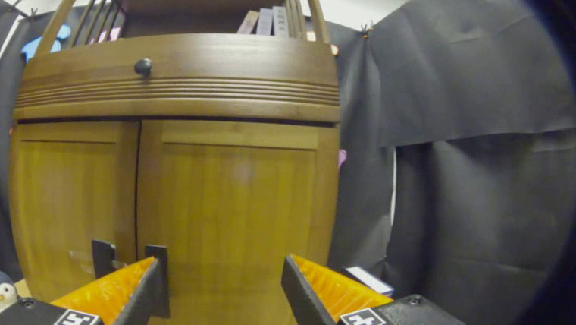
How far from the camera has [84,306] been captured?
0.193ft

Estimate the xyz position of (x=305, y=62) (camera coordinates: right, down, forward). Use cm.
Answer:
(3.6, -17.0, 34.6)

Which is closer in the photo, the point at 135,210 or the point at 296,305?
the point at 296,305

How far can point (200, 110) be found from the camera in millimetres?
300

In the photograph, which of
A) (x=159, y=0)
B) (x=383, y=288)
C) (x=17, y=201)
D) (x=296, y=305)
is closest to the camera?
(x=296, y=305)

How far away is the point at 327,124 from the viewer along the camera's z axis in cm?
34.6

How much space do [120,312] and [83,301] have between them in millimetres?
19

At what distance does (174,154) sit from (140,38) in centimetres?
22.8

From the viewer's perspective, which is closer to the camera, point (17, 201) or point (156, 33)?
point (17, 201)

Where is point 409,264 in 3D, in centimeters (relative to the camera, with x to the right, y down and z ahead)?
(57.8, 48.7, 90.1)

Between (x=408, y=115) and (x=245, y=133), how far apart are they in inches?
36.00

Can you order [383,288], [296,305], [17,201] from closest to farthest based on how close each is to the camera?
[296,305]
[17,201]
[383,288]

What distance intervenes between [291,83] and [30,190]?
0.474 metres

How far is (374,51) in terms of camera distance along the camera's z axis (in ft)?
3.977

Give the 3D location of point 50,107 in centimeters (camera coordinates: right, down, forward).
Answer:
(-36.5, -10.7, 23.7)

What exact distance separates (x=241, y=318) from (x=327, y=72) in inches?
18.07

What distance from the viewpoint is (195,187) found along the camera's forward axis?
0.988 ft

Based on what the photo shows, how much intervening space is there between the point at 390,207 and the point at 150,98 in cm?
118.2

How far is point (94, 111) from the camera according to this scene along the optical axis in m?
0.261

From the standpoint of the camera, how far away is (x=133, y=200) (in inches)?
11.07

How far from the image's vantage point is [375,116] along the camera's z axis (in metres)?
1.179

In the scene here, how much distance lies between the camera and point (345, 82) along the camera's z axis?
1.158 m

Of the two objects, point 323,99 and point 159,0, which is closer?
point 323,99
